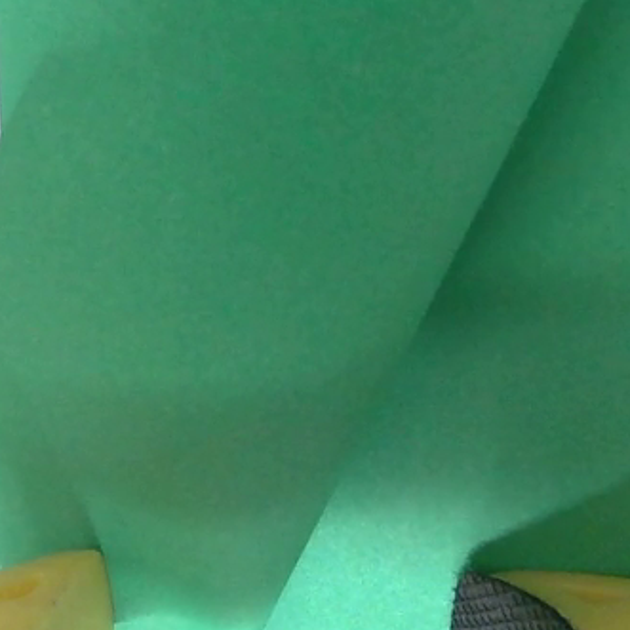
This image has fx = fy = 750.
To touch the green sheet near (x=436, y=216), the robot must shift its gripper 11 mm to the right, 50 mm up and 5 mm back.
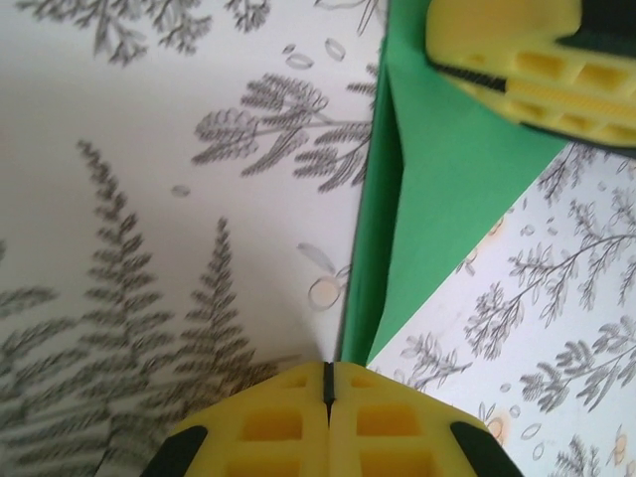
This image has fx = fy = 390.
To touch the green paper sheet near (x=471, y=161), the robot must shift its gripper 43 mm to the right, 42 mm up and 45 mm forward.
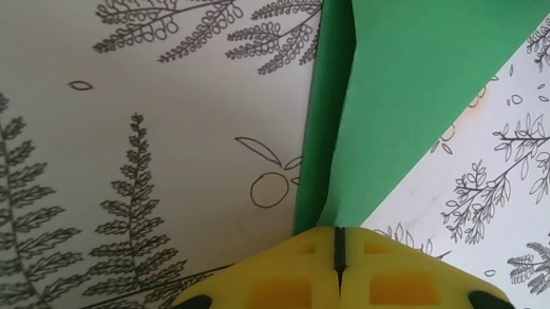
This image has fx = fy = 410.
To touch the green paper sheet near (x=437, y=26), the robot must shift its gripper 25 mm to the right, 42 mm up and 33 mm forward.
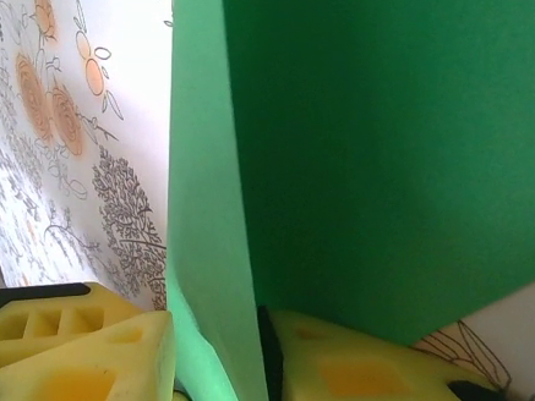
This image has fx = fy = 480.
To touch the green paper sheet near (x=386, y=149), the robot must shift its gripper 21 mm to the right, 45 mm up and 13 mm back.
